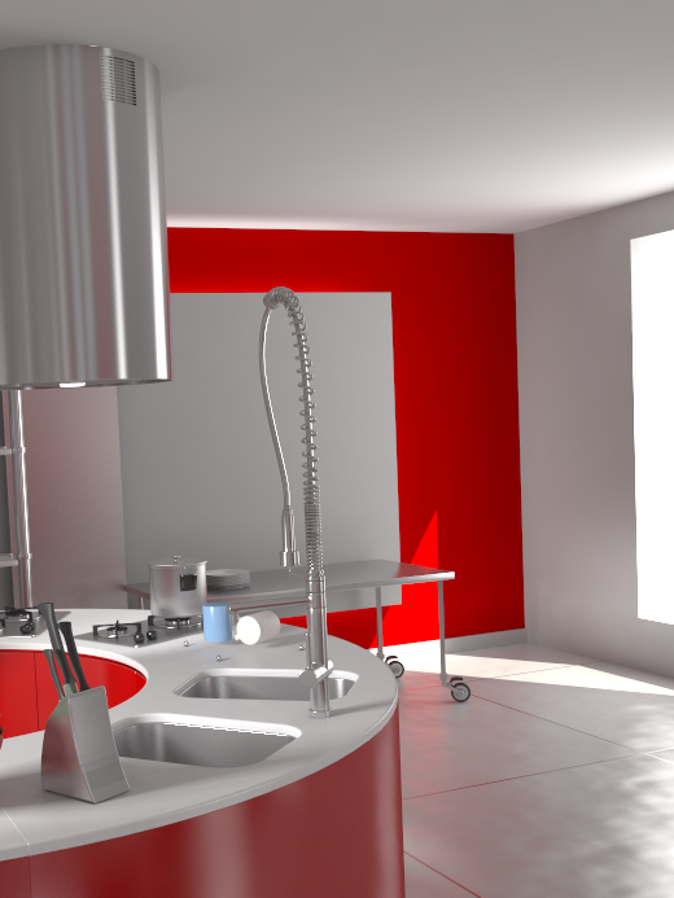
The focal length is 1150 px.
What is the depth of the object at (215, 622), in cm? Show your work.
Endpoints: (217, 602), (217, 642)
Real size ≈ 11.4 cm
Apparent size = 642 - 602 = 40 px
Distance from the camera = focal length · real size / apparent size = 1150 · 11.4 / 40 = 327.8 cm
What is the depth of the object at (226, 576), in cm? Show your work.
Endpoints: (206, 575), (250, 576)
Real size ≈ 22.0 cm
Apparent size = √((250 - 206)² + (576 - 575)²) = 44 px
Distance from the camera = focal length · real size / apparent size = 1150 · 22.0 / 44 = 575.0 cm
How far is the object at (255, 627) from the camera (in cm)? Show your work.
Endpoints: (235, 627), (280, 627)
Real size ≈ 12.4 cm
Apparent size = 280 - 235 = 45 px
Distance from the camera = focal length · real size / apparent size = 1150 · 12.4 / 45 = 316.9 cm
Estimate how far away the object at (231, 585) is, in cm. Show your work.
Endpoints: (207, 583), (249, 588)
Real size ≈ 21.3 cm
Apparent size = √((249 - 207)² + (588 - 583)²) = 42 px
Distance from the camera = focal length · real size / apparent size = 1150 · 21.3 / 42 = 583.2 cm
